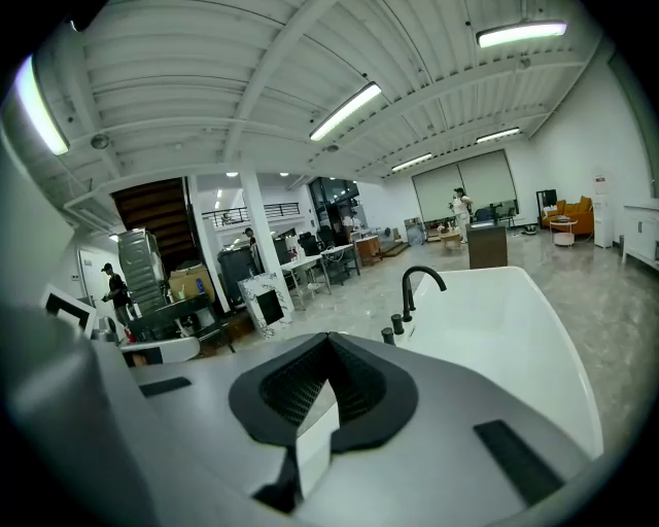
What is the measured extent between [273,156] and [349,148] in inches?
65.06

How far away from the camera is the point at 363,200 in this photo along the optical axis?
17.349 feet

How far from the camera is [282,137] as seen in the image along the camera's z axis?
214.5 centimetres

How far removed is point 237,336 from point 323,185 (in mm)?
5196

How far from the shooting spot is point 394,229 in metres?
5.11

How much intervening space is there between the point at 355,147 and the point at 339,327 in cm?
363.4

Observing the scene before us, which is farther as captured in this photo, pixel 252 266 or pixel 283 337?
pixel 252 266

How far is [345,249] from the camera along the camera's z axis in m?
3.47

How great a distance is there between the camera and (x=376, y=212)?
521.9cm

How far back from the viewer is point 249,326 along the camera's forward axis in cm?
211.9

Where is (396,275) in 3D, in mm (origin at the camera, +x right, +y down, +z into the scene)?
(1295, 296, 2983)

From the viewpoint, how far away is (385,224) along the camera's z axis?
17.068ft

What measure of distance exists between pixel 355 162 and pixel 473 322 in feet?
14.30

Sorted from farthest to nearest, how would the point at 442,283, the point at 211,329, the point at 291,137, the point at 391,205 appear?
the point at 391,205, the point at 291,137, the point at 211,329, the point at 442,283

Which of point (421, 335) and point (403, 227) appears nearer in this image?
point (421, 335)

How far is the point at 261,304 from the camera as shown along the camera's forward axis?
1851mm

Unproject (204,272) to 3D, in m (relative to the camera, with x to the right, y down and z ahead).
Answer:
(-1.744, 0.160, 1.777)
